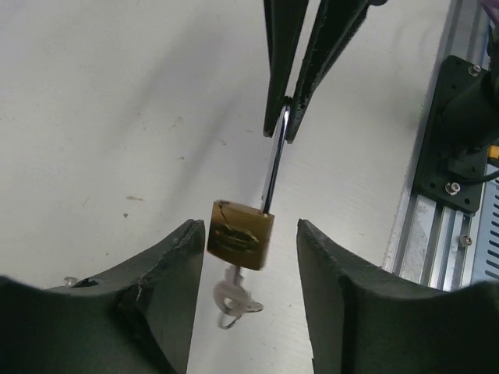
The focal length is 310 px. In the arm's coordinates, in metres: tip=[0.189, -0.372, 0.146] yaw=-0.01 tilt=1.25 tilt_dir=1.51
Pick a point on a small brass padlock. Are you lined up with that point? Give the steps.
Small brass padlock: at (239, 227)
Going straight down, the gripper lands at: (250, 227)
Gap right in the picture: about -0.006 m
Gap up in the picture: about -0.003 m
Picture right, in the arm's axes = (cos(yaw), sin(yaw)) = (cos(-0.01), sin(-0.01)) = (1.000, -0.010)
Picture up, in the arm's axes = (-sin(yaw), cos(yaw)) = (0.010, 1.000)
Move = gap right * picture right + gap up * picture up = -0.006 * (1.000, -0.010) + (-0.003) * (0.010, 1.000) = (-0.006, -0.003) m
Goal = tip + move = (0.189, -0.372) + (-0.006, -0.003) = (0.183, -0.375) m
Length of the move = sqrt((-0.006)^2 + (-0.003)^2) = 0.007 m
Lined up (within 0.02 m)? 0.007 < 0.02, so yes
